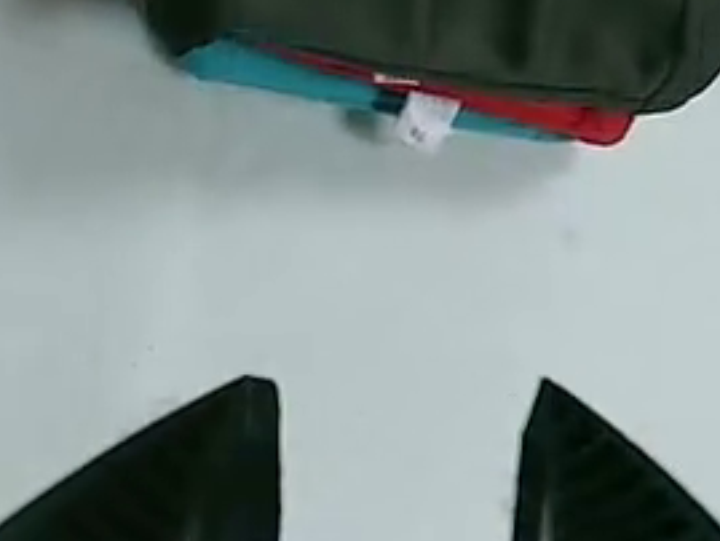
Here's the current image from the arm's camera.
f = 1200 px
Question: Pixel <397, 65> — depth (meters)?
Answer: Roughly 0.284 m

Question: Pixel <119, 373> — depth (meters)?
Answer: Roughly 0.311 m

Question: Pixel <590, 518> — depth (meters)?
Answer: Roughly 0.111 m

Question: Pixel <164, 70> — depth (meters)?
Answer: Roughly 0.327 m

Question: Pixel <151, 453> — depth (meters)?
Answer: Roughly 0.121 m

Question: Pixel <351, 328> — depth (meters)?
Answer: Roughly 0.340 m

